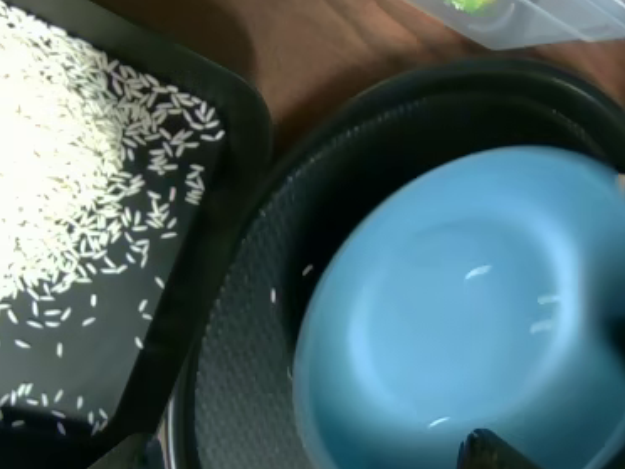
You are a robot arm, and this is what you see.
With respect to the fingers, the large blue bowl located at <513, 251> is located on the right.
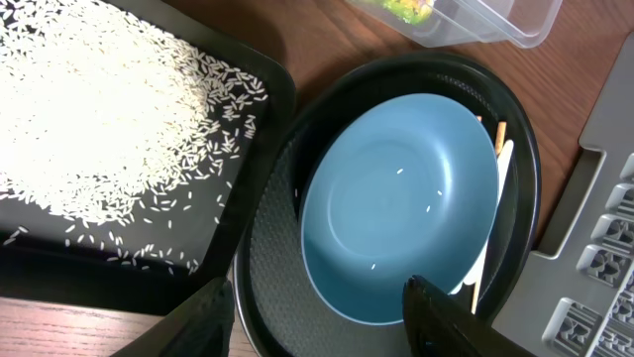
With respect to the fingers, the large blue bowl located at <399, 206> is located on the right.
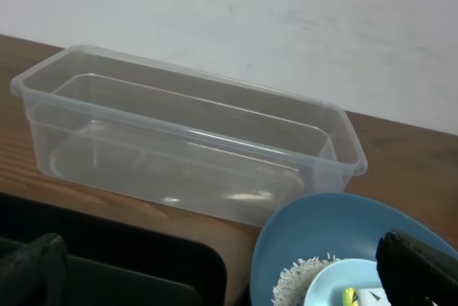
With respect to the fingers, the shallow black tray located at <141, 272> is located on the left.
